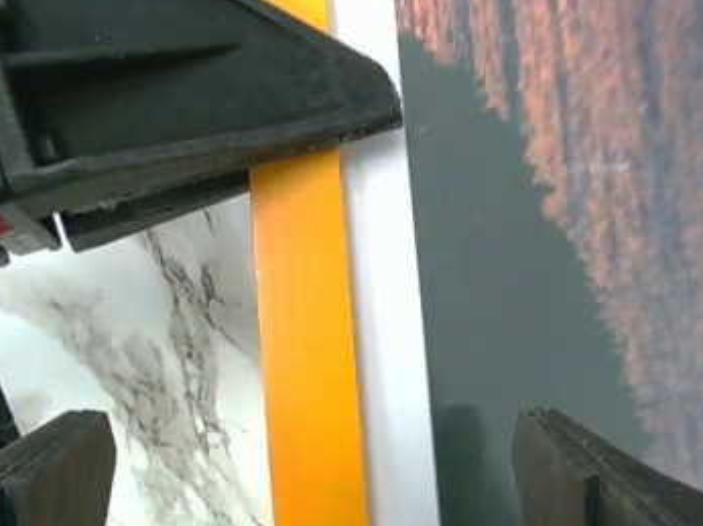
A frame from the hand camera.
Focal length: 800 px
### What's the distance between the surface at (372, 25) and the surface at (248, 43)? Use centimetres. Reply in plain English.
Taking depth into account, the surface at (372, 25) and the surface at (248, 43) are 5 cm apart.

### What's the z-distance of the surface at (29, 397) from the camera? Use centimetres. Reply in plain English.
From where the picture was taken, the surface at (29, 397) is about 32 cm away.

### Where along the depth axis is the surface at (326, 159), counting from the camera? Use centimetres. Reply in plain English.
From the lens, the surface at (326, 159) is about 18 cm away.

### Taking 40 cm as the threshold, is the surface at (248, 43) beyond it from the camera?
No.

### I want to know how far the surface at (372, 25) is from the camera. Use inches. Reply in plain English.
Relative to the camera, the surface at (372, 25) sits at a depth of 8 in.

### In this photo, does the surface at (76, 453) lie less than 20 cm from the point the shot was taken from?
Yes.

